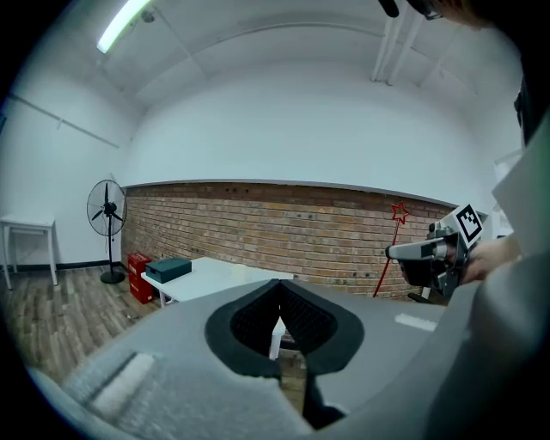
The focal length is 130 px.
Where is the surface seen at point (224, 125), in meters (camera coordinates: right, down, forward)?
(-0.477, -0.879, 1.014)

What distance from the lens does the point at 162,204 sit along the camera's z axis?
1252mm

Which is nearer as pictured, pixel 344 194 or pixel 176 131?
pixel 344 194

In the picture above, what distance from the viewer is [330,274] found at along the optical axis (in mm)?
889

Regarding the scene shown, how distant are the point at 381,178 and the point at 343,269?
0.72 m

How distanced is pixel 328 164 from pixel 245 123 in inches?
31.43

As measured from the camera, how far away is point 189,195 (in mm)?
1176

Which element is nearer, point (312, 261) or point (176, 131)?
point (312, 261)

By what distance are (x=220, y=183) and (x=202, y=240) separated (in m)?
0.55

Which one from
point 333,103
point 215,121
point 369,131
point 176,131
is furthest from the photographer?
point 176,131

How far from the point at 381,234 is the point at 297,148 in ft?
3.00

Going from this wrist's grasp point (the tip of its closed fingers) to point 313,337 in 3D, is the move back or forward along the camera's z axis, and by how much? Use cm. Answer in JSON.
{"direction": "back", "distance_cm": 4.7}

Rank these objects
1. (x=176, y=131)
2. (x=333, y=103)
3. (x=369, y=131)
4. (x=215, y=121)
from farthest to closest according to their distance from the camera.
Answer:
(x=176, y=131), (x=215, y=121), (x=333, y=103), (x=369, y=131)

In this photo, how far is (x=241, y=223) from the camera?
104.6 centimetres

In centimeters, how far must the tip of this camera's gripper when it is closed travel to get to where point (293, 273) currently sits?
91.3

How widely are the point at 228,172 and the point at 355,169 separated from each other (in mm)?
938

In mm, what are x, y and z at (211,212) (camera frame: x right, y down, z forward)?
(-579, -55, 1107)

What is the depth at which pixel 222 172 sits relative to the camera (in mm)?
962

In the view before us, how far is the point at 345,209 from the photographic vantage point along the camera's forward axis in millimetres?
909

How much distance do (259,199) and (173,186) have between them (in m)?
1.09

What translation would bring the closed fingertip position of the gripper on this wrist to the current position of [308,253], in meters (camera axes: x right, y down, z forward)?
(0.239, 0.210, 0.821)

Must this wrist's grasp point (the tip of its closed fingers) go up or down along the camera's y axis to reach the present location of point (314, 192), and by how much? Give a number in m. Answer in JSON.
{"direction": "up", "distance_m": 0.258}

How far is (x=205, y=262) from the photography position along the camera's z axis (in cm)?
93.3

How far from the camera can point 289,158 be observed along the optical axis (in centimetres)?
87.5

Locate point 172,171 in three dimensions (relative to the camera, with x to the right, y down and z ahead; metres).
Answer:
(-1.063, -0.487, 1.085)

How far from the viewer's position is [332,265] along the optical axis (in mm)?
893

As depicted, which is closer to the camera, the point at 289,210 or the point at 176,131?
the point at 289,210
